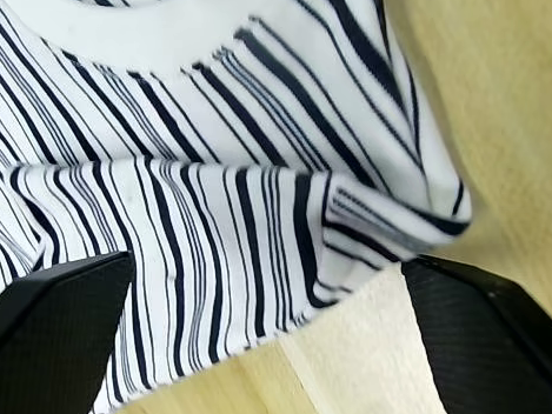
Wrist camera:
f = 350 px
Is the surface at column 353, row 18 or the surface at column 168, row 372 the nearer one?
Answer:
surface at column 353, row 18
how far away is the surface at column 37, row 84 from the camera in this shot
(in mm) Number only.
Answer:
139
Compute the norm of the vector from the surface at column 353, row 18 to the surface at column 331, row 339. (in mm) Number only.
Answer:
92
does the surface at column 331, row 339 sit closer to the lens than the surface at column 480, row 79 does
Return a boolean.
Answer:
false
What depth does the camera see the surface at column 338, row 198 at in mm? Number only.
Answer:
97
